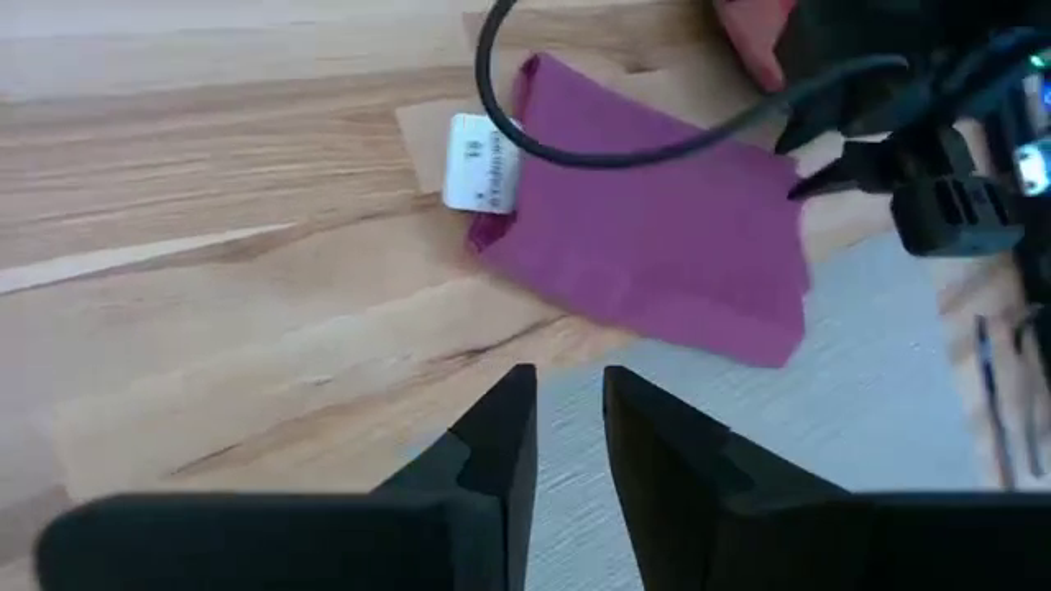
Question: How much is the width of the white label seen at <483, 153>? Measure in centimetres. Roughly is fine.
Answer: 4 cm

